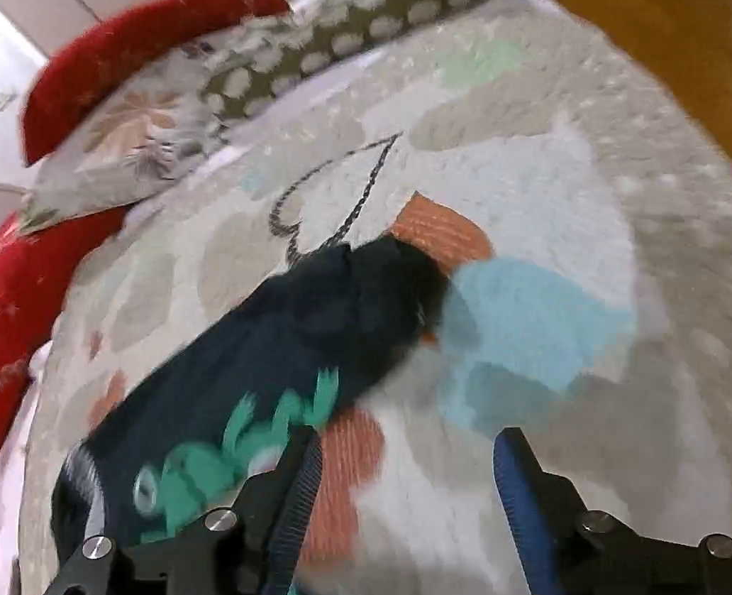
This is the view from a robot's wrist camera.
Seen from the camera, the point at <671, 253> lies at a depth of 0.169 m.
Between the point at <498, 278> and the point at <663, 465>, the one more in the foreground is the point at <663, 465>.
The distance from the camera to the point at <205, 0> is 0.682 m.
The point at <579, 474> sits 0.149 m from the camera.
